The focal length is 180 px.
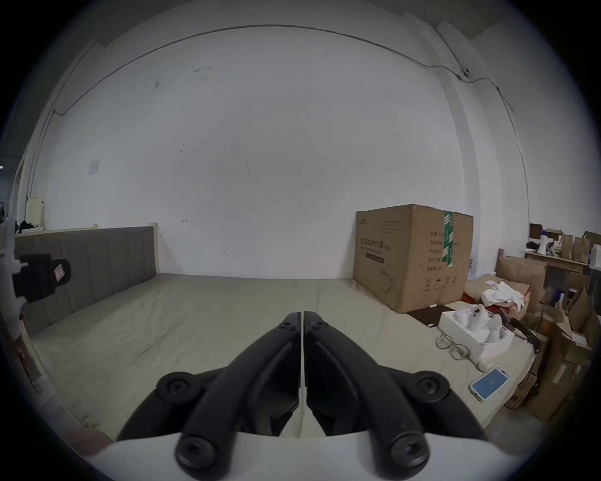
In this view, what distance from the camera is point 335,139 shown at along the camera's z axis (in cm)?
117.2

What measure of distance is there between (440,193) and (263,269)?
1.74m

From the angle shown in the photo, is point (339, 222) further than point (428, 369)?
Yes

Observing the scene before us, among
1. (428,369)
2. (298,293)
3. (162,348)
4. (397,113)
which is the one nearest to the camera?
(428,369)

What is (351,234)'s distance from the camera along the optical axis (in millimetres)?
1255

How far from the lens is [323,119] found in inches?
45.10

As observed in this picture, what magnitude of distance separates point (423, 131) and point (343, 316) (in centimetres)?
182.1

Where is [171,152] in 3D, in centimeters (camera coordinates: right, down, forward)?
(-100.4, -68.8, 103.3)

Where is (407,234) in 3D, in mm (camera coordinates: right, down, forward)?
(470, -29, 686)

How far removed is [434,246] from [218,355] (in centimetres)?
95.0

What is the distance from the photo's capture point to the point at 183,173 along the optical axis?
3.499 ft

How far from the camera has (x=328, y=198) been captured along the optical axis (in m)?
1.21

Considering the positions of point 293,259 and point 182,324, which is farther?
point 293,259

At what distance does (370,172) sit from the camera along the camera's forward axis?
4.019 ft

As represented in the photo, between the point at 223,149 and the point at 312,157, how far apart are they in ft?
2.10

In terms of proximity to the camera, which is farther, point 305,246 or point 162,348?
point 305,246

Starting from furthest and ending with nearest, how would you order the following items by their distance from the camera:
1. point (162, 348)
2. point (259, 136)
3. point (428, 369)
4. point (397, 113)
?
1. point (397, 113)
2. point (259, 136)
3. point (162, 348)
4. point (428, 369)

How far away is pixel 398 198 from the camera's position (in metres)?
1.27

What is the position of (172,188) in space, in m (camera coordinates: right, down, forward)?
(-0.952, -0.387, 1.065)

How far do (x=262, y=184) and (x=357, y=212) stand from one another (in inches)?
27.42

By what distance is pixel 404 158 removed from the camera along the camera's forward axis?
4.090 feet

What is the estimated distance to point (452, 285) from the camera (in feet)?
2.33

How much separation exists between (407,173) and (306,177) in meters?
0.88
